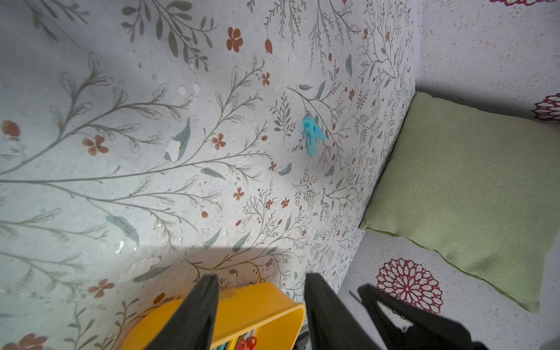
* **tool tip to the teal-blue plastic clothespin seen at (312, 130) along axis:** 8 inches
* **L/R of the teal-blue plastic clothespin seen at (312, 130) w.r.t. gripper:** right
